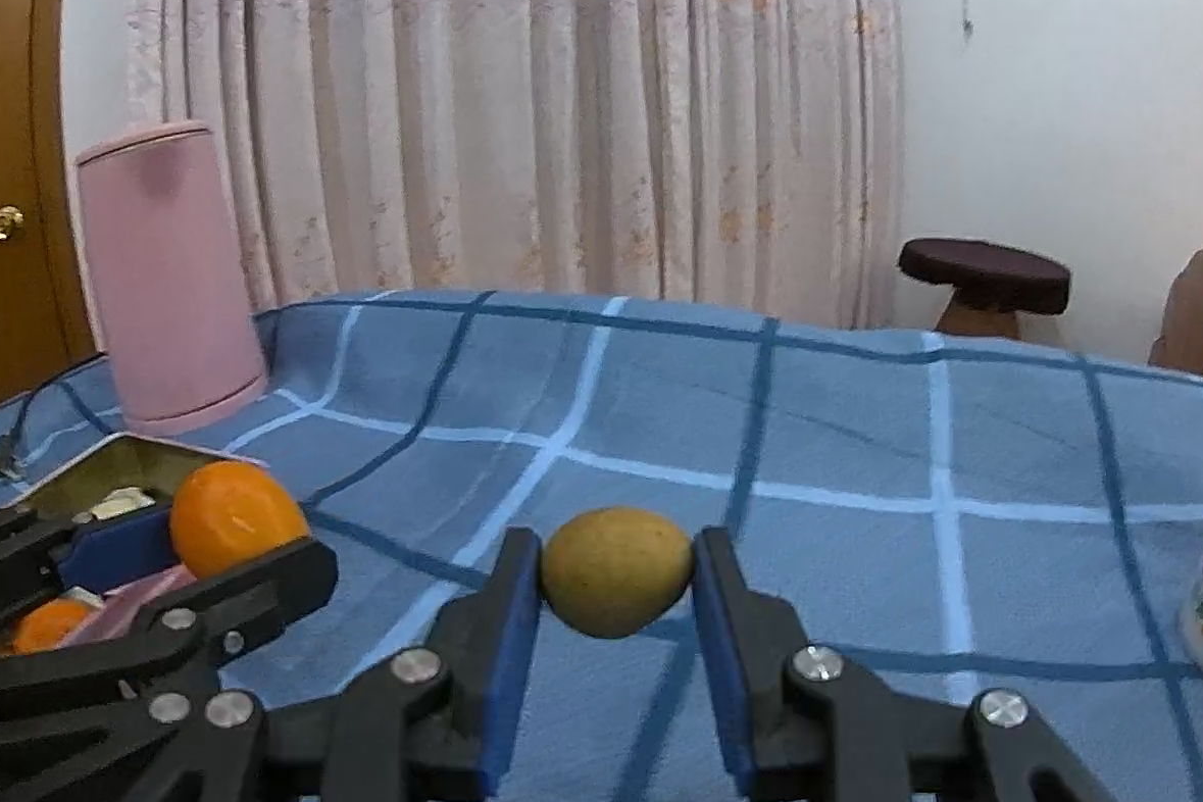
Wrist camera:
Gust hitting the orange fruit at (235, 513) on its outward-facing side: would it move right or left in the photo? Return JSON.
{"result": "right"}
If a pointer landed on the yellow-green fruit at (615, 568) when it was meant for the orange fruit at (235, 513), which direction would correct it, left or right? Return JSON.
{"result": "left"}
